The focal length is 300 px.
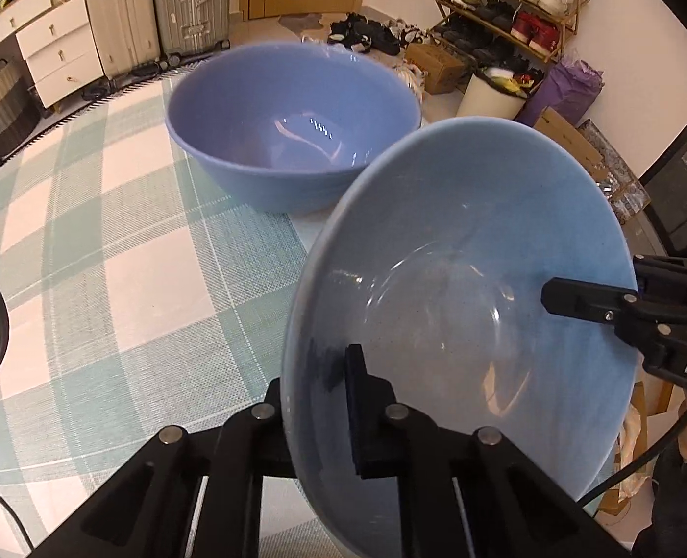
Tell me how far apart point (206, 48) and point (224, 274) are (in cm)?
190.0

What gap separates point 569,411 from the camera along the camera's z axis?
0.501 ft

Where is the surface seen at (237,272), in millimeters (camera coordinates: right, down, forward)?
(-88, -5, 239)

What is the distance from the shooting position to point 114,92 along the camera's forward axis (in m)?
1.100

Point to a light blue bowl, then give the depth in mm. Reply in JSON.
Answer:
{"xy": [461, 310], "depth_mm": 176}

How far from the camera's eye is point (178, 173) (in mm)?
272

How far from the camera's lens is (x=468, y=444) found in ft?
0.229

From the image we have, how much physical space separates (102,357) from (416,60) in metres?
1.937

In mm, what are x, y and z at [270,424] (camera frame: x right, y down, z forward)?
(-20, 41, 76)

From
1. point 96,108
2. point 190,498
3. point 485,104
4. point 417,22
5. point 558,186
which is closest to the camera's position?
point 190,498

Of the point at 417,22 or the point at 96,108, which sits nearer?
the point at 96,108

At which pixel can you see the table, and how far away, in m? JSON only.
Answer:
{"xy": [93, 261], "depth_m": 0.214}

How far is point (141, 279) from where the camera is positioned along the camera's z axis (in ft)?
0.721

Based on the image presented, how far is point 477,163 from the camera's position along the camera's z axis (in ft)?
0.393

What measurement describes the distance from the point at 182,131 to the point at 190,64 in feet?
5.745

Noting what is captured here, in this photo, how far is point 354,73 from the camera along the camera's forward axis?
10.58 inches

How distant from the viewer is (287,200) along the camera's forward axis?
0.676ft

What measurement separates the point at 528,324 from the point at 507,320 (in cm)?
2.0

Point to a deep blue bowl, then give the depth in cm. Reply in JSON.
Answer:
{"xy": [289, 130], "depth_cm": 30.7}

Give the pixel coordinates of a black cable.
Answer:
(3, 327)

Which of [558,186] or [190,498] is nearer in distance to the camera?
[190,498]
